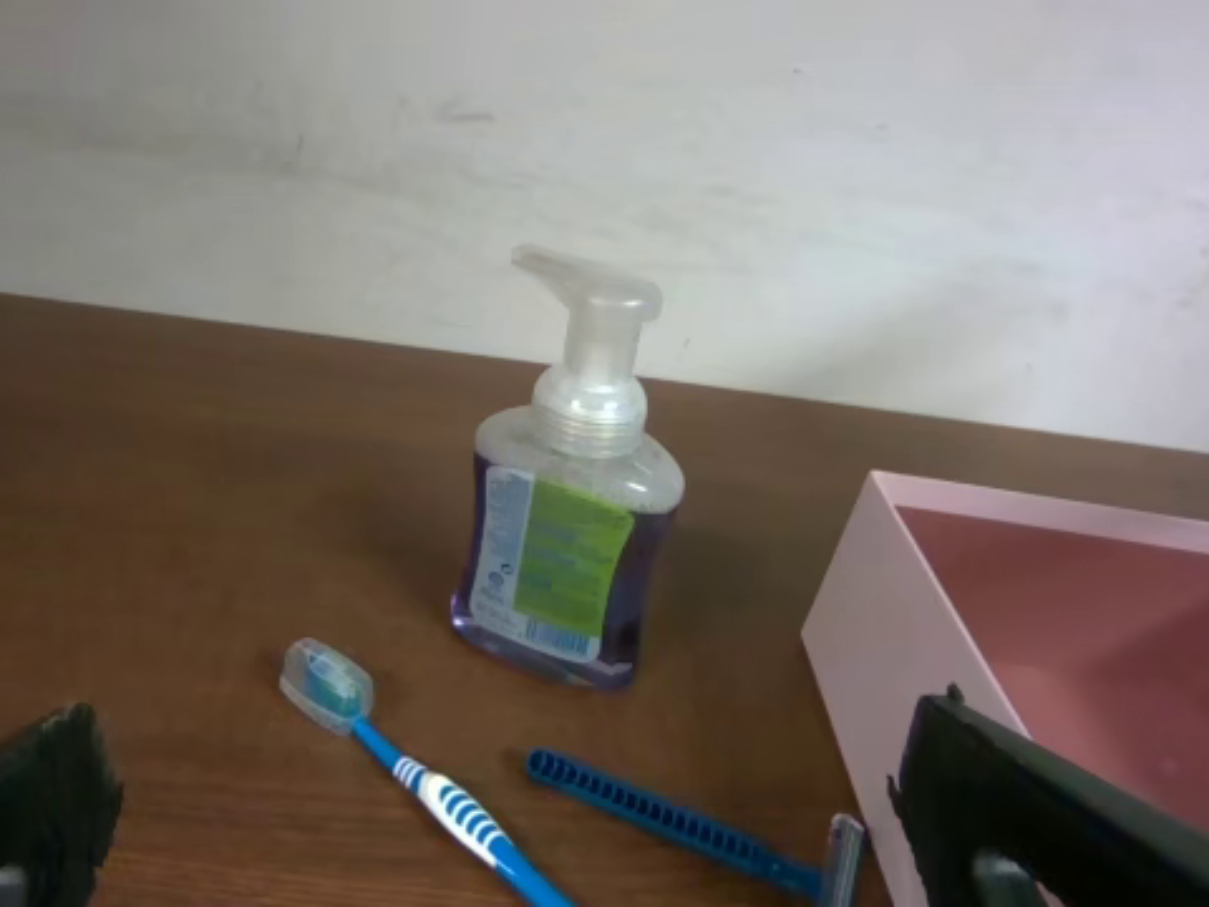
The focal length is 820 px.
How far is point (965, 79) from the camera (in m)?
0.526
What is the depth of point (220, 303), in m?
0.615
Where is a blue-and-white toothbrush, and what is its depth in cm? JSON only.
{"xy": [328, 691], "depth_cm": 29.9}
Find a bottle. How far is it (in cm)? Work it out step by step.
Position in the image: (580, 482)
Edges: (476, 449), (680, 492)
Size in the image = sqrt((680 - 476)^2 + (492 - 449)^2) = 208 px
True size ≈ 7.6 cm
Depth = focal length * true size / size in the image = 820 * 7.6 / 208 = 30.0 cm
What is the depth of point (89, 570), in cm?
36.2
